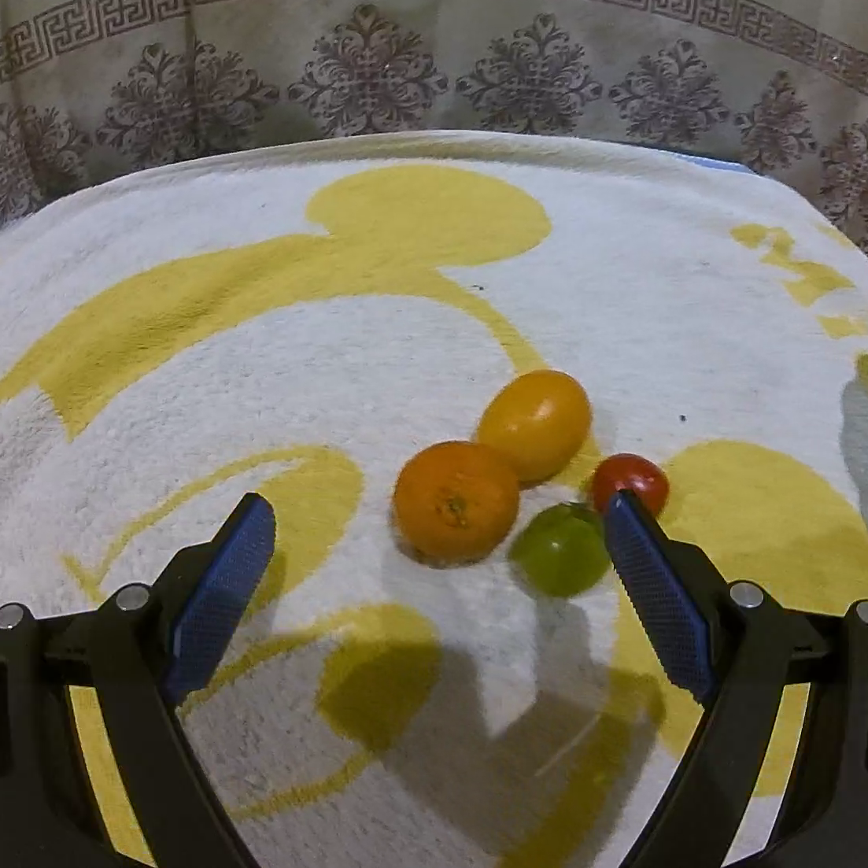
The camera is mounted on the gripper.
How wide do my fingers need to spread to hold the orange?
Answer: 1.5in
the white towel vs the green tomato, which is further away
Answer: the white towel
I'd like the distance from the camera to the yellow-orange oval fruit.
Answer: 6.2in
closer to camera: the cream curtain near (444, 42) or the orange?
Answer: the orange
